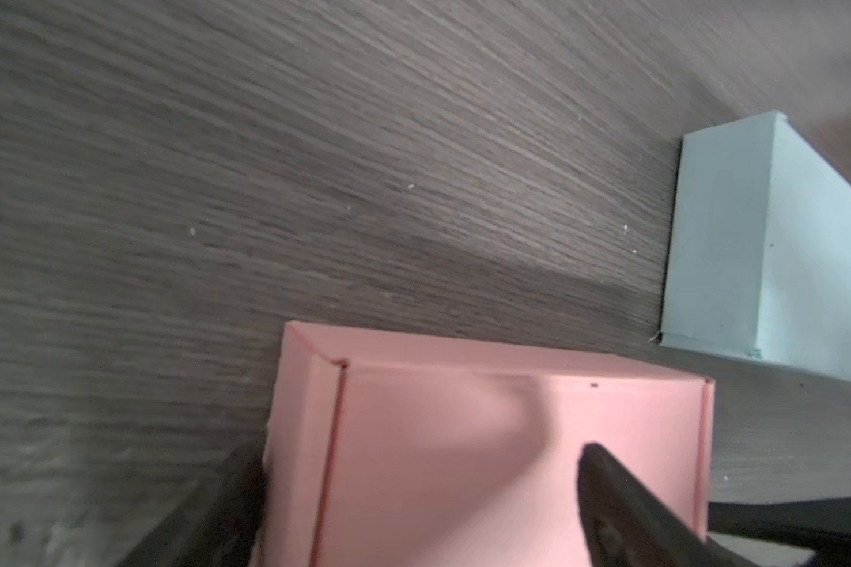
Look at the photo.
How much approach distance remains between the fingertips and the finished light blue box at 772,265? 82 mm.
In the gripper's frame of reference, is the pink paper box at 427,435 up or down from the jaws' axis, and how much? 17 mm up.
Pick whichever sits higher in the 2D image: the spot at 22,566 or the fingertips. The fingertips.
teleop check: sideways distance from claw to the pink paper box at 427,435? 3 mm to the right.
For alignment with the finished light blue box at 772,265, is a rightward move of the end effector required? Yes.
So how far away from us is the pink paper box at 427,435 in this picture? 82 mm.
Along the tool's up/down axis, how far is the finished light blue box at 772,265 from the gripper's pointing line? 7 mm up.
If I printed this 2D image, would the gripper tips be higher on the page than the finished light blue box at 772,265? No.
